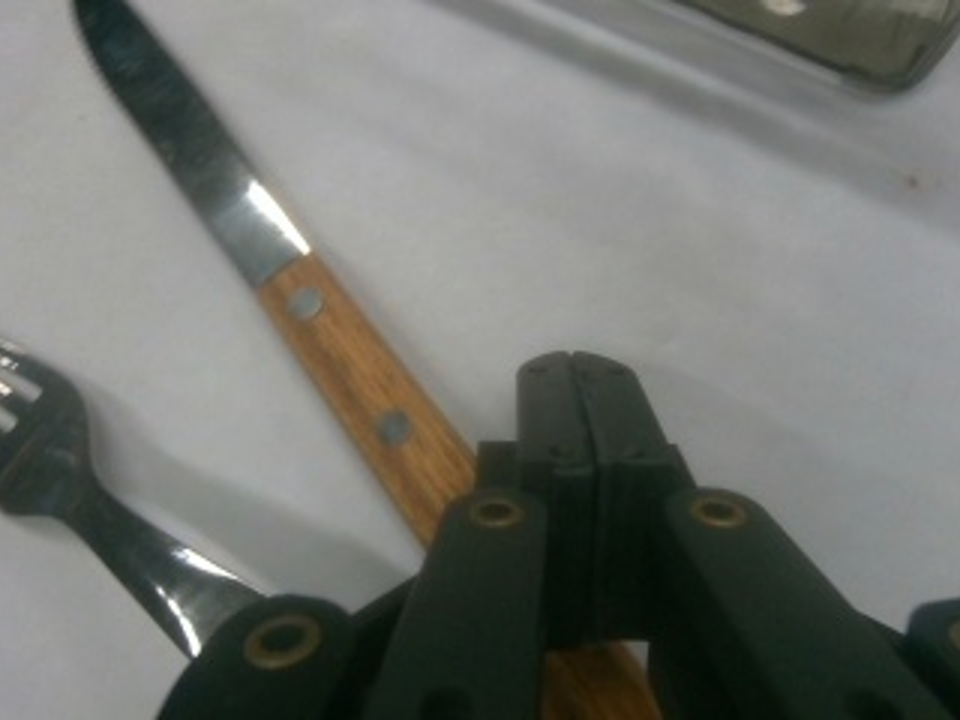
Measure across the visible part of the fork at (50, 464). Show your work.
Actual span ≈ 2.1 cm
Edges: (14, 514), (89, 414)
Span in pixels = √((89 − 14)² + (514 − 414)²) = 125 px
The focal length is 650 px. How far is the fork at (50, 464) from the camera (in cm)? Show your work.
Distance = focal length × actual span / span in pixels = 650 × 2.1 / 125 = 10.9 cm
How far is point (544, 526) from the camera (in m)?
0.066
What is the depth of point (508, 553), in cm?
6.2
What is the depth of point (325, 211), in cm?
13.0
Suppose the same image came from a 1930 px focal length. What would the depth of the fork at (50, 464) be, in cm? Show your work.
Distance = focal length × actual span / span in pixels = 1930 × 2.1 / 125 = 32.4 cm
